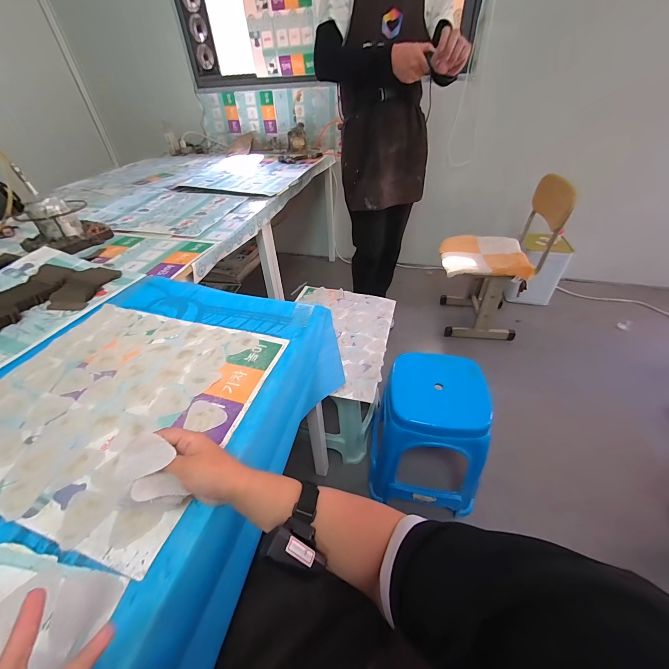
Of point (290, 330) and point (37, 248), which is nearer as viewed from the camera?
point (290, 330)

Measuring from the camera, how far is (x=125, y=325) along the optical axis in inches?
25.47

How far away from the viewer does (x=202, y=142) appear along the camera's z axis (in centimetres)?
200.6

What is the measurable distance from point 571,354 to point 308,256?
1830 millimetres

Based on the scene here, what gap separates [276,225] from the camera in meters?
2.29

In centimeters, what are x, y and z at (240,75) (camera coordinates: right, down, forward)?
(-54.1, -149.1, 176.1)

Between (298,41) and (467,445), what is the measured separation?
2.02m

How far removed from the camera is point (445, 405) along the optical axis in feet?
2.83

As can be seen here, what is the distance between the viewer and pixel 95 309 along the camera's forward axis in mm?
704

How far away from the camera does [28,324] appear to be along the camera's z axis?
670 millimetres

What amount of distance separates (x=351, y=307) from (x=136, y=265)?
0.71 metres

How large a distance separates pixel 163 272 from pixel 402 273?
5.667 feet

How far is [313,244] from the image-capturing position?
7.655 ft

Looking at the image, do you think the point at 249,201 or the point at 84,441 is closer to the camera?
the point at 84,441

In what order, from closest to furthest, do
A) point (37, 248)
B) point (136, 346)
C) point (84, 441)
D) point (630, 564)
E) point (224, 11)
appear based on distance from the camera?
point (84, 441), point (136, 346), point (37, 248), point (630, 564), point (224, 11)

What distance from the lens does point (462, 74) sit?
143.9cm

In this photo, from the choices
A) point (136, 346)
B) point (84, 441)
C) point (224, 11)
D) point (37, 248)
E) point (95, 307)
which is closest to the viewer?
point (84, 441)

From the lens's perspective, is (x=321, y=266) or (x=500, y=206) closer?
(x=500, y=206)

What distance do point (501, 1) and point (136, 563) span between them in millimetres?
2074

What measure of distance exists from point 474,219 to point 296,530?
2.18 m

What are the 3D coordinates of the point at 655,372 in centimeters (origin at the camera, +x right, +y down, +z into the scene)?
(142.2, 16.9, 135.9)

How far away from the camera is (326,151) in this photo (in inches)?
73.23

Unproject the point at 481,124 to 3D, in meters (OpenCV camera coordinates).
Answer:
(0.752, -1.073, 1.568)
